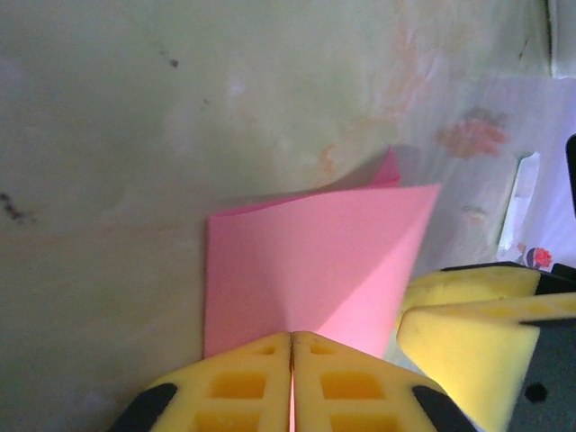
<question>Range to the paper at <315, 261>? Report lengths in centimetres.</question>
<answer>9.6</answer>
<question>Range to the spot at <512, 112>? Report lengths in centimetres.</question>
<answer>24.2</answer>
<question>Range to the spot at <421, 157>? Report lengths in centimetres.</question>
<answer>14.0</answer>
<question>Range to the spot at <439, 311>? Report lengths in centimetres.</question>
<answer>11.9</answer>
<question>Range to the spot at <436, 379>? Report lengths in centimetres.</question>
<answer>11.5</answer>
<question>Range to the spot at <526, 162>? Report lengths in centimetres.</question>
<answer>32.0</answer>
